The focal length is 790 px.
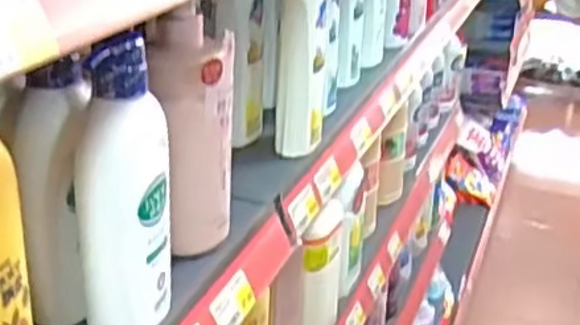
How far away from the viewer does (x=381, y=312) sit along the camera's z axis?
4.971 ft

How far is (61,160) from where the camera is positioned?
49.7 cm

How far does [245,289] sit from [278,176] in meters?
0.18

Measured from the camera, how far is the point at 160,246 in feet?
1.78

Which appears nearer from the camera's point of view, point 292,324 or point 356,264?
point 292,324

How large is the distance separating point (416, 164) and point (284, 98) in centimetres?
78.7

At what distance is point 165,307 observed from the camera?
0.56 m

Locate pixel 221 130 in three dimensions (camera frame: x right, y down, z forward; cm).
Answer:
(-5.4, -2.5, 61.9)

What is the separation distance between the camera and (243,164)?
833mm

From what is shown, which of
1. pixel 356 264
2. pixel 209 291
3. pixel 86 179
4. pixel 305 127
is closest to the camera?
pixel 86 179

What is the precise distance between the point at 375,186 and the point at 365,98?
0.29m

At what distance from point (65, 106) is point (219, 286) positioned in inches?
8.04

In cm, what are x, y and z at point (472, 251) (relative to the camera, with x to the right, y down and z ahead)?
(63.7, 31.2, 279.3)

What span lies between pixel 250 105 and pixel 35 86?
0.38m

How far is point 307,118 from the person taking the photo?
2.712 feet

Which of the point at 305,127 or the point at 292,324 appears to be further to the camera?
the point at 292,324

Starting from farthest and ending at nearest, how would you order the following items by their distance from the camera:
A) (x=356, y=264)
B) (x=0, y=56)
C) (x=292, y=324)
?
(x=356, y=264) → (x=292, y=324) → (x=0, y=56)

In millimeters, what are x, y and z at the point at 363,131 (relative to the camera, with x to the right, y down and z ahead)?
(90, -38, 963)

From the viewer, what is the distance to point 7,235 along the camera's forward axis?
40.3cm

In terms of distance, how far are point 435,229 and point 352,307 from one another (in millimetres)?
894

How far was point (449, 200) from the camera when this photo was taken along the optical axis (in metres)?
2.91

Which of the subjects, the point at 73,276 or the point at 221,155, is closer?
the point at 73,276

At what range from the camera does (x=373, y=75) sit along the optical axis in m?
1.10
